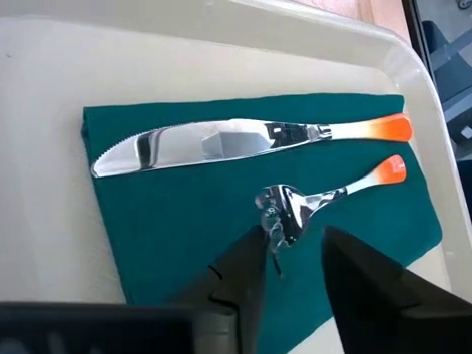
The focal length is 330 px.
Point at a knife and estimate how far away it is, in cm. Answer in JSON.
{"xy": [220, 140], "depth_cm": 15.8}
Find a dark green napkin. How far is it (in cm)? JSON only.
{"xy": [177, 211], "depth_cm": 13.9}
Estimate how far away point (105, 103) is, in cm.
13.1
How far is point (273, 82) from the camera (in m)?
0.195
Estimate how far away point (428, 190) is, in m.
0.264
